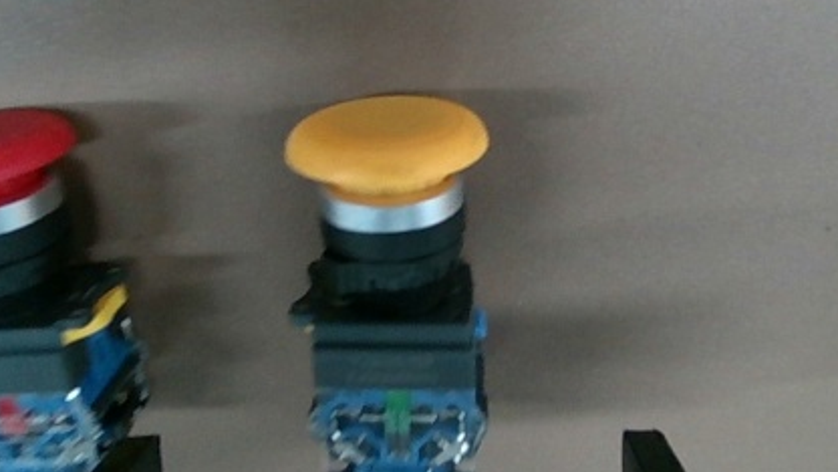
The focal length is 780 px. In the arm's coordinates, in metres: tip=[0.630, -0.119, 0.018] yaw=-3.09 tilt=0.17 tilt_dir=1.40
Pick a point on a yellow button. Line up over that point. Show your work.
Yellow button: at (387, 301)
Spot straight below the gripper: (393, 441)
Offset right in the picture ≈ 0.001 m
Offset up in the picture ≈ 0.033 m
Picture right, in the arm's axes = (cos(yaw), sin(yaw)) = (cos(-3.09), sin(-3.09)) = (-0.999, -0.052)
Picture up, in the arm's axes = (-sin(yaw), cos(yaw)) = (0.052, -0.999)
Move = offset right × picture right + offset up × picture up = 0.001 × (-0.999, -0.052) + 0.033 × (0.052, -0.999) = (0.001, -0.033) m
Goal = tip + move = (0.630, -0.119) + (0.001, -0.033) = (0.631, -0.152) m
Length of the move = √(0.001² + (-0.033)²) = 0.033 m
Lined up to begin with (within 0.02 m)? 0.033 ≥ 0.02, so no
